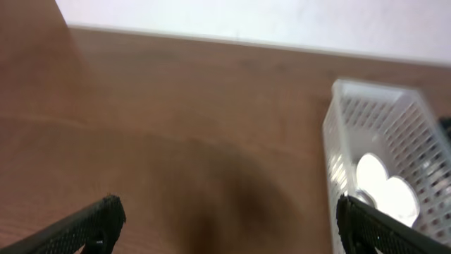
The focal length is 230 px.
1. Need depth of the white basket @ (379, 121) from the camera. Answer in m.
0.384 metres
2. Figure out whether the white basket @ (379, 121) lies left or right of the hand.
right
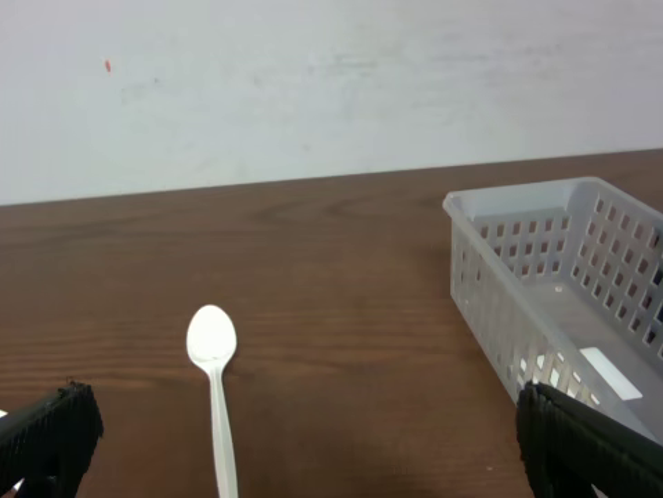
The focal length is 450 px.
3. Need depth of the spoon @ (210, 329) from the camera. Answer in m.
0.359 metres
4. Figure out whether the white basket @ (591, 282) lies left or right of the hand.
right
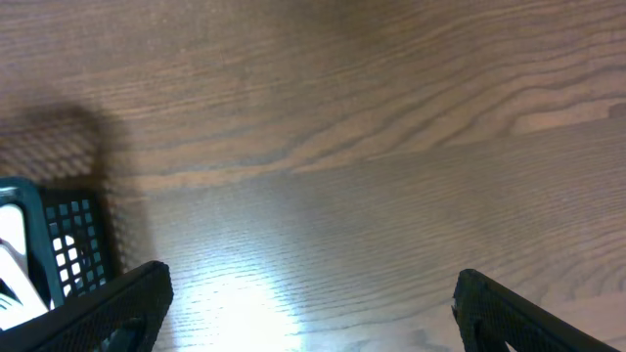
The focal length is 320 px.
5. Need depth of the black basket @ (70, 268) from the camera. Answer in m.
0.248 metres
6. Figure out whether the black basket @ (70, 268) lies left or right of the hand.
left
